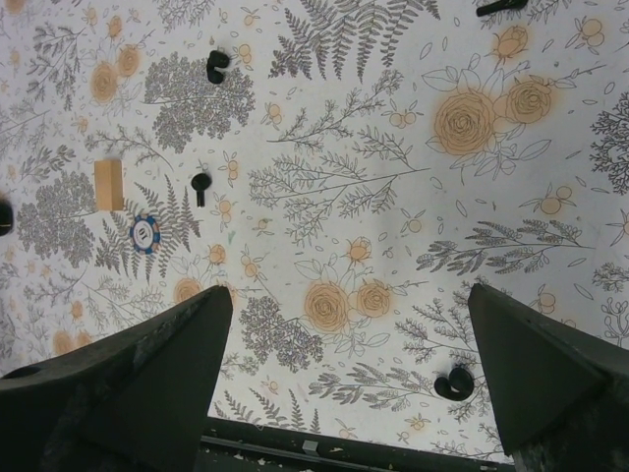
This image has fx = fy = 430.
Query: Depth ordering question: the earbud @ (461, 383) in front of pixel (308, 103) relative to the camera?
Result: Yes.
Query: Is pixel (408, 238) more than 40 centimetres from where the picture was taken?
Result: No.
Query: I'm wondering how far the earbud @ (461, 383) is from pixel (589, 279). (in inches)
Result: About 4.3 inches apart.
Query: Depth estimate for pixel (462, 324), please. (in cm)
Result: Estimated at 28.7 centimetres.
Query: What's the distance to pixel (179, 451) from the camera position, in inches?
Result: 4.3 inches from the camera.
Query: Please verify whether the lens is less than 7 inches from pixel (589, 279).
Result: No.
